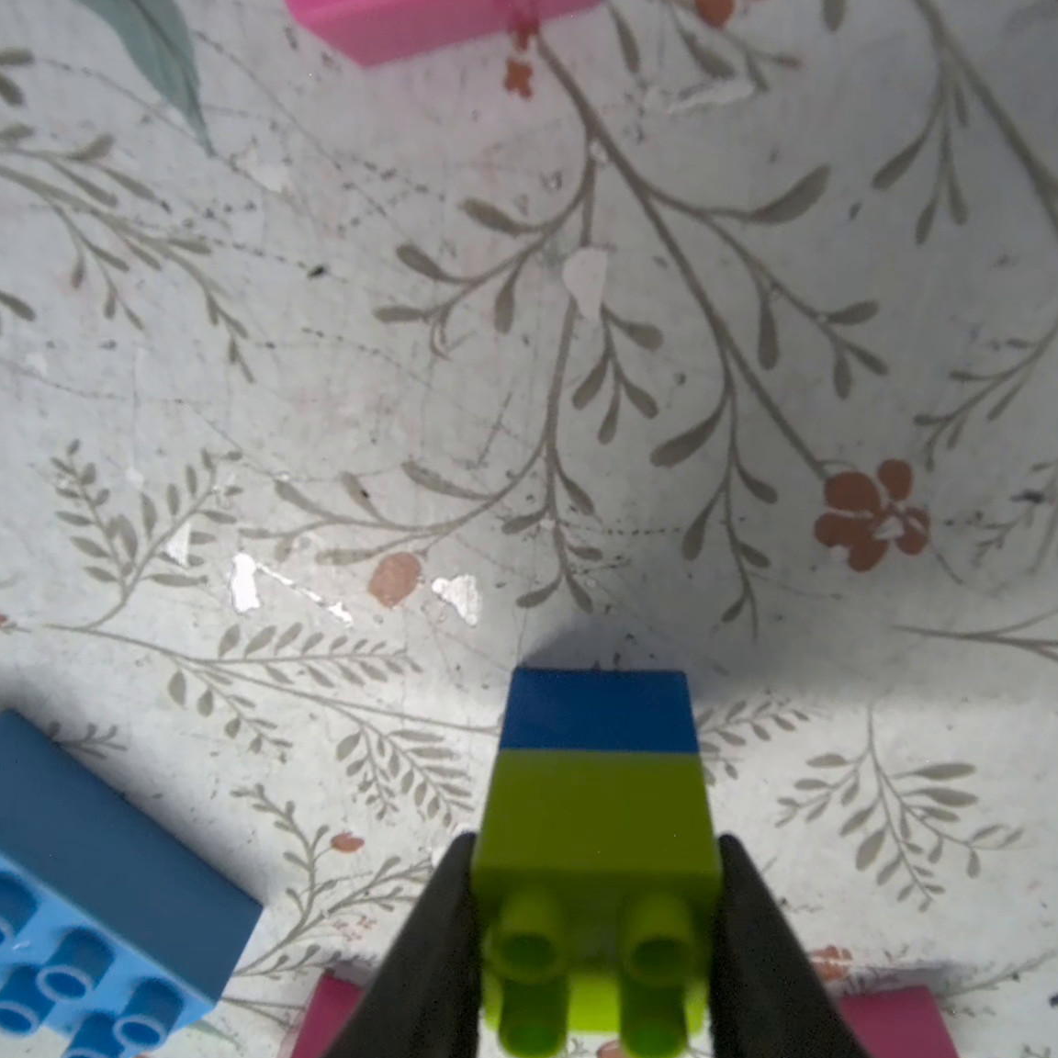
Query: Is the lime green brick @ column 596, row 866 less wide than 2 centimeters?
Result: no
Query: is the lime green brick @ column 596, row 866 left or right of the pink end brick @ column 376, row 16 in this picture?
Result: right
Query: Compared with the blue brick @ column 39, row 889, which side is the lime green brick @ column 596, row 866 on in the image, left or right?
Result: right
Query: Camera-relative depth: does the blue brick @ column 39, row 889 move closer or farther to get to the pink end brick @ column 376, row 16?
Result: closer
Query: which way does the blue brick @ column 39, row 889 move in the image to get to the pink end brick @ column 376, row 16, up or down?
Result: up
